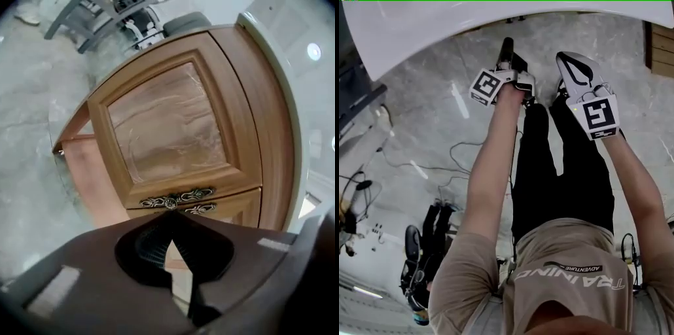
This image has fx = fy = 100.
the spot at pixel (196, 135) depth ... 143 millimetres
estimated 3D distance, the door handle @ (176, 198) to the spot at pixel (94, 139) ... 494 millimetres
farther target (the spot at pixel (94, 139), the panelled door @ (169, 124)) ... The spot at pixel (94, 139)
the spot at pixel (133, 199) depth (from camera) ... 174 millimetres
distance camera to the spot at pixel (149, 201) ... 162 millimetres
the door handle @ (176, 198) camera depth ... 152 millimetres
